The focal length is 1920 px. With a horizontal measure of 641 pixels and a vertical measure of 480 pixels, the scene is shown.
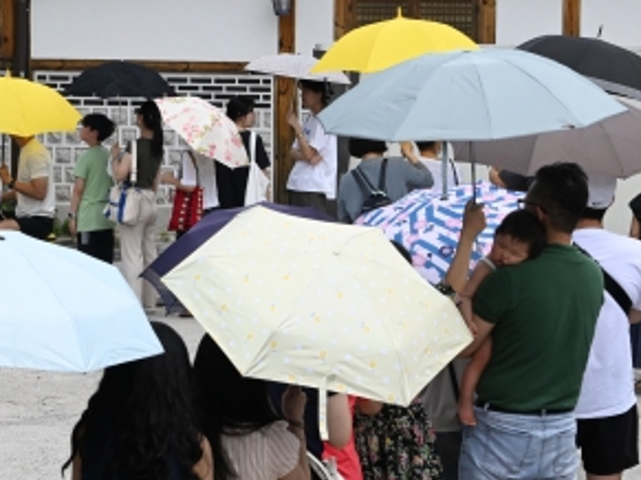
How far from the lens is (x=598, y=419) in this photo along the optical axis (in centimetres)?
736

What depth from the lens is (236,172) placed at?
49.0ft

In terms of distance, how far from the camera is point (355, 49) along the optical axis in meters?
10.9

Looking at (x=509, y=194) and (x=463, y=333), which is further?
(x=509, y=194)

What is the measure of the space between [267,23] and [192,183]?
147 inches

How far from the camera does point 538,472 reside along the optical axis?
678 cm

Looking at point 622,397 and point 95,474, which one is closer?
point 95,474

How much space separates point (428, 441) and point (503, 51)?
1.54 m

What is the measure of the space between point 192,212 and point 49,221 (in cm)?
135

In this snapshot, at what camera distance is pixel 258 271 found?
551 centimetres

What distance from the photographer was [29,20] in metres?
17.8

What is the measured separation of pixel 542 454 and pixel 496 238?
0.76m

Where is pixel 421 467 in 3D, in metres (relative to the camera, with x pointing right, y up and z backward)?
(0.35, -0.80, -6.80)

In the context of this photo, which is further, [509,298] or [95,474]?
[509,298]

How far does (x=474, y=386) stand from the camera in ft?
22.2

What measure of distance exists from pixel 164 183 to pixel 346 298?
8.93 m

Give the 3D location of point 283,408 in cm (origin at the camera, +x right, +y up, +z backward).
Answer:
(-11, -49, -566)

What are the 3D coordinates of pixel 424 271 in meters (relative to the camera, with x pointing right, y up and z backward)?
(0.39, -0.12, -7.28)

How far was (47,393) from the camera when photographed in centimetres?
1167

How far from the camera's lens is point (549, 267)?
265 inches

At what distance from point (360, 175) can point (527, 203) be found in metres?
5.51
